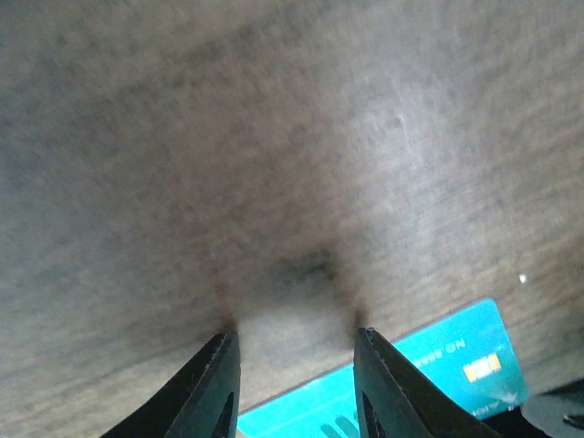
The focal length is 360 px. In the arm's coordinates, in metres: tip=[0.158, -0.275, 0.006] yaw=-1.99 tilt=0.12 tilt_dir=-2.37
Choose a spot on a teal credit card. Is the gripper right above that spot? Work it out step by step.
Teal credit card: pixel (463, 351)
Going straight down, the gripper lands at: (296, 344)
Gap right in the image ≈ 0.050 m
Gap up in the image ≈ -0.008 m
Image right, in the arm's axes = (cos(yaw), sin(yaw)) = (cos(-1.99), sin(-1.99)) = (-0.407, -0.913)
Image up, in the arm's axes = (-sin(yaw), cos(yaw)) = (0.913, -0.407)
Move = gap right × image right + gap up × image up = 0.050 × (-0.407, -0.913) + (-0.008) × (0.913, -0.407) = (-0.028, -0.042) m
Goal = tip + move = (0.158, -0.275) + (-0.028, -0.042) = (0.130, -0.317) m
Length of the move = √((-0.028)² + (-0.042)²) = 0.050 m
Lined up (within 0.02 m)? 0.050 ≥ 0.02, so no
